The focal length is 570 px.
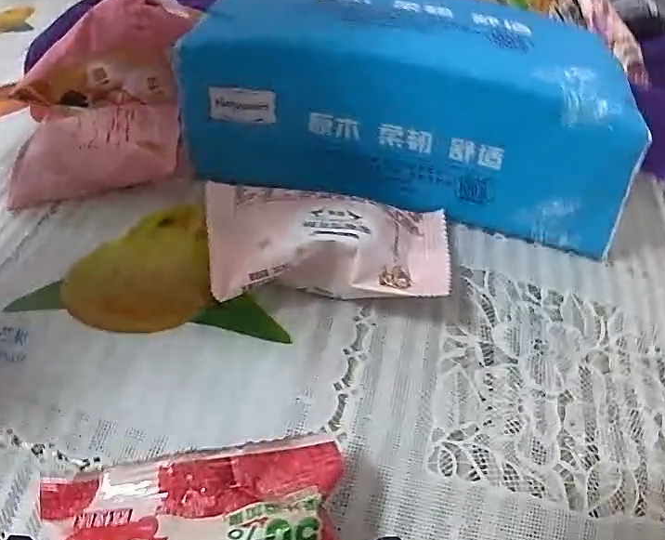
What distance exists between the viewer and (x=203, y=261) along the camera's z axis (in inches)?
7.05

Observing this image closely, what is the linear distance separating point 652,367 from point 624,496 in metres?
0.05

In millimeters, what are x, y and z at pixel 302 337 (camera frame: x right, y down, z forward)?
(-8, 19, 159)

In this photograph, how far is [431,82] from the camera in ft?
0.56

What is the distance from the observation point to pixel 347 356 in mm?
155

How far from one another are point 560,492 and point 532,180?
100 mm

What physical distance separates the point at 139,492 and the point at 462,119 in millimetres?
143

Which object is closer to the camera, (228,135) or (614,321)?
(614,321)

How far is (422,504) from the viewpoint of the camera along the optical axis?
124 mm

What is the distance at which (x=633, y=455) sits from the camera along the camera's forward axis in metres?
0.14

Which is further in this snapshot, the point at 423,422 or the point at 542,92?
the point at 542,92

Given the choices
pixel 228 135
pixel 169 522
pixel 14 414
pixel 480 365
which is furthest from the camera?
pixel 228 135

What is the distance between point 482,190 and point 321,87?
0.204 feet

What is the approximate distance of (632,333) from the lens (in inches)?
6.76

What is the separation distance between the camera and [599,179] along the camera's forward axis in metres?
0.17

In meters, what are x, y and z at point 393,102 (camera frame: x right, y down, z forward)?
(0.021, -0.054, 0.178)

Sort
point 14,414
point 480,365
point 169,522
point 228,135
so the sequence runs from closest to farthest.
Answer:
point 169,522
point 14,414
point 480,365
point 228,135

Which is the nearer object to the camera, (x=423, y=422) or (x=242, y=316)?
(x=423, y=422)

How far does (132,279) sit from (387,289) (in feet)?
0.26

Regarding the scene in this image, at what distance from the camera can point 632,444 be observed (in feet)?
0.46

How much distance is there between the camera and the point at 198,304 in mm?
165

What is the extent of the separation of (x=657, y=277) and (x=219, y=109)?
169 millimetres

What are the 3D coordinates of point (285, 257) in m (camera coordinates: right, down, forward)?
(-0.013, -0.003, 0.155)
